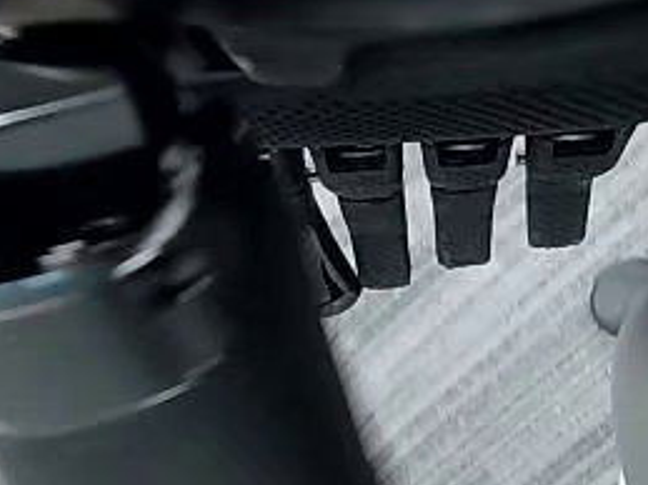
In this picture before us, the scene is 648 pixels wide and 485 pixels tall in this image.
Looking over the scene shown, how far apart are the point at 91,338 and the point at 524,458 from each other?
564 millimetres

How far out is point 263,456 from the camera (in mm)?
62

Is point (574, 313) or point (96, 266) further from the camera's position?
point (574, 313)

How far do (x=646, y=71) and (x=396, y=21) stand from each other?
0.03m

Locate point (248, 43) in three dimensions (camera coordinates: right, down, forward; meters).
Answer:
(-0.005, -0.014, 0.058)

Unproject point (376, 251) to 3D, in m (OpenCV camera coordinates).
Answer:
(0.010, 0.002, 0.144)

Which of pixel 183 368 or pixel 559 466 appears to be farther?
pixel 559 466

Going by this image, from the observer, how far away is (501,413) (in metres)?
0.57

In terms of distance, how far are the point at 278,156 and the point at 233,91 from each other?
0.02 metres

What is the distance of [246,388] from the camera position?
0.06 m

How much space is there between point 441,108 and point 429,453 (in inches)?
21.99

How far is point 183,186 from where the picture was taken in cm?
5.9

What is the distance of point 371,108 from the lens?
7.1 centimetres

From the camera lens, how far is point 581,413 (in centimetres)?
55.3

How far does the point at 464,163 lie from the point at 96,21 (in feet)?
0.21

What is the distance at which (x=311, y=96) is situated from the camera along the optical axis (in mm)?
67

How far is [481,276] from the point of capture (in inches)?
22.89

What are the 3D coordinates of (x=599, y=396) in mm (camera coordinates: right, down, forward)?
(207, 116, 548)

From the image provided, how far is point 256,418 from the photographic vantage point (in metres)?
0.06

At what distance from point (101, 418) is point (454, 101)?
4.1cm

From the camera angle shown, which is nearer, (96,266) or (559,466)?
(96,266)
